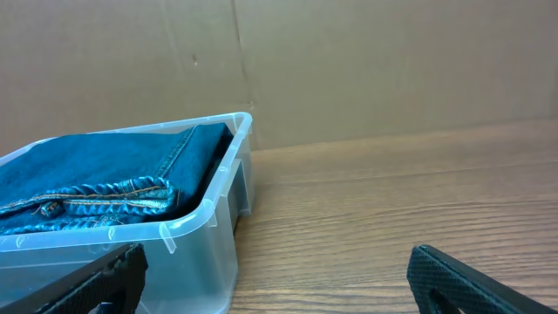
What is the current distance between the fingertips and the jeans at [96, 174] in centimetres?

30.4

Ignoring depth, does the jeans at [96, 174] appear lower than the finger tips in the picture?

no

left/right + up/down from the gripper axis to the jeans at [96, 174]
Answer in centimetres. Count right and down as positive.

[-20.6, 8.1]

